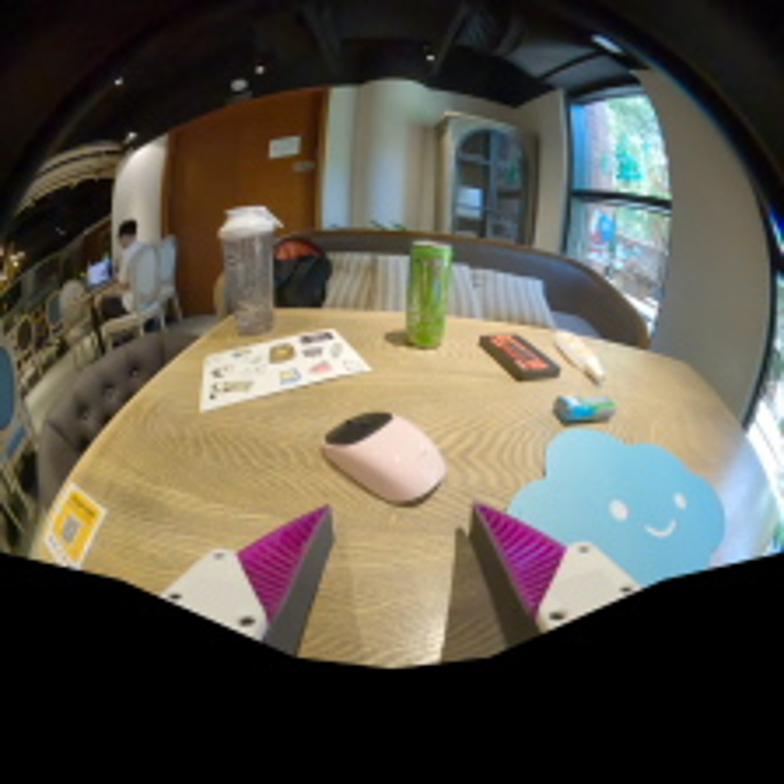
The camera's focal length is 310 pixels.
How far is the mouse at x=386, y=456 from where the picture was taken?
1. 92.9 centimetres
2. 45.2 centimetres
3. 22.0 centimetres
3.
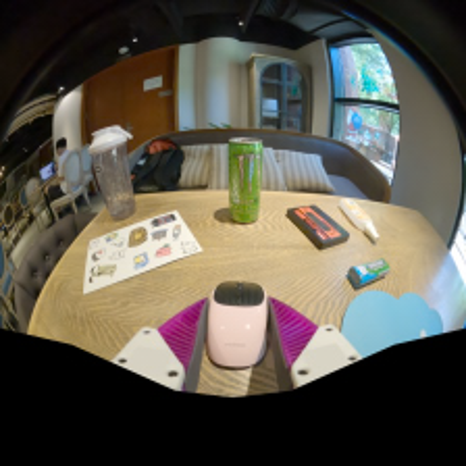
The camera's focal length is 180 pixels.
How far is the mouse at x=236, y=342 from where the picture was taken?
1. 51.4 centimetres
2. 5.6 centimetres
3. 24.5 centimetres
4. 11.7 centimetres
4.
